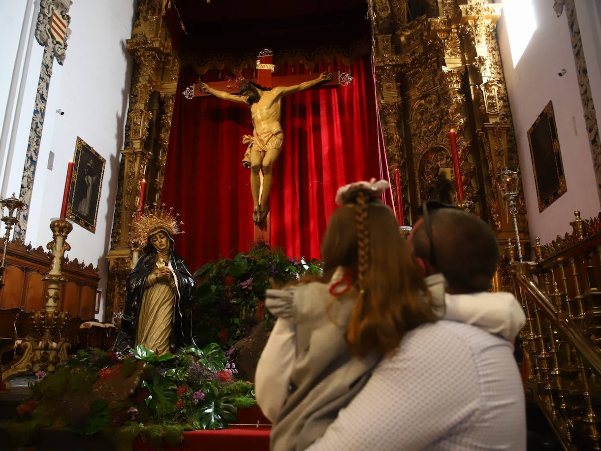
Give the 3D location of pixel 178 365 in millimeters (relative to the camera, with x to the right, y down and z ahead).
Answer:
(-994, 1145, 3805)

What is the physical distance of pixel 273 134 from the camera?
22.6ft

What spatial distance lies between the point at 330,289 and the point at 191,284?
3630 millimetres

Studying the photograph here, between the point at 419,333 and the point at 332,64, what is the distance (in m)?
8.10

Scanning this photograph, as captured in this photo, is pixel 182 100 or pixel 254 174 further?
pixel 182 100

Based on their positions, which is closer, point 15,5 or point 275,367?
point 275,367

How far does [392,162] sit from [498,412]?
6551 millimetres

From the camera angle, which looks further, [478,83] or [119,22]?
[119,22]

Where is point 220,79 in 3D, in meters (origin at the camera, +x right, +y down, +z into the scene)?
(-1.50, -2.76, 8.77)

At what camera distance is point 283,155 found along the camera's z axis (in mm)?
7932

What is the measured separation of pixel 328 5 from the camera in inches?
301

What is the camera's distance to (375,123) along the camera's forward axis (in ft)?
25.5

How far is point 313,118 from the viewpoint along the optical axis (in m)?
8.22

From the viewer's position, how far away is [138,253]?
548 cm

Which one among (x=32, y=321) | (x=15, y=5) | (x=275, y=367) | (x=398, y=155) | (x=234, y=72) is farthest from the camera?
(x=234, y=72)

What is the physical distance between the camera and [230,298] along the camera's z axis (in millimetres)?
4979

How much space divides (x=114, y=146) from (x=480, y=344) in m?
7.99

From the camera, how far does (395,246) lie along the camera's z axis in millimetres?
1148

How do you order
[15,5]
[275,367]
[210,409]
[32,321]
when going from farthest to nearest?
[15,5] > [32,321] > [210,409] > [275,367]

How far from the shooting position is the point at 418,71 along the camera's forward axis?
7761 millimetres

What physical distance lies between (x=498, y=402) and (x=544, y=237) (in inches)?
207

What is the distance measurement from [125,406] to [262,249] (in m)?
2.47

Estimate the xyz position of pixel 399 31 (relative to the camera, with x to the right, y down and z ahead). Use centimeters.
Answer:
(172, -335, 802)
